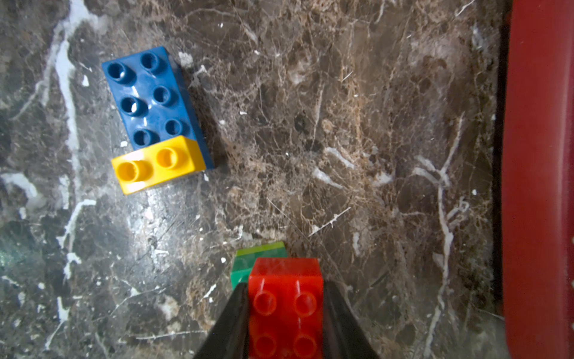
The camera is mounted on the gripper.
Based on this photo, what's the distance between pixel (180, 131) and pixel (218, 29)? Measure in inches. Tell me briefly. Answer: Measured in 3D, the distance from pixel (180, 131) to pixel (218, 29) is 2.7in.
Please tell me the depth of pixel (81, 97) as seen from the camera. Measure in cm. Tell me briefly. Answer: Along the camera's viewing axis, pixel (81, 97) is 11.7cm out.
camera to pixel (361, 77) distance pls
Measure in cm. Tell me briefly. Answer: Looking through the camera, pixel (361, 77) is about 13.8cm away.
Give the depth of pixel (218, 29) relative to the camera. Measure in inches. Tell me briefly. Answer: Along the camera's viewing axis, pixel (218, 29) is 4.9in out.
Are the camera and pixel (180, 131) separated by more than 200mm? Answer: nope
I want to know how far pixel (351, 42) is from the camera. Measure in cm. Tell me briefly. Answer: In camera coordinates, pixel (351, 42) has a depth of 13.6cm.
